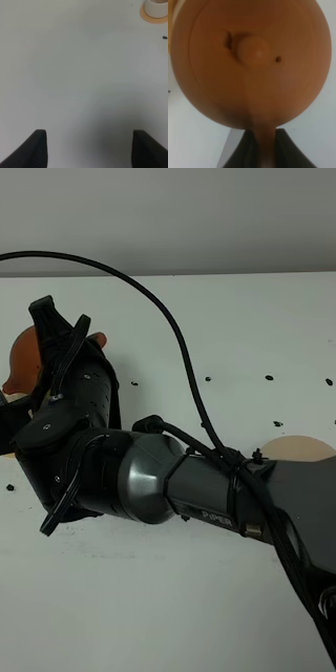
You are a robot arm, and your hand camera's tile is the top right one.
What's the distance to pixel (175, 128) from the camera position in m? Leave out the unit. 0.266
Compute the depth of pixel (230, 64) in camera coordinates. I need it in m. Leave out the unit. 0.108
Range to pixel (221, 141) in m? Leave out the unit. 0.428
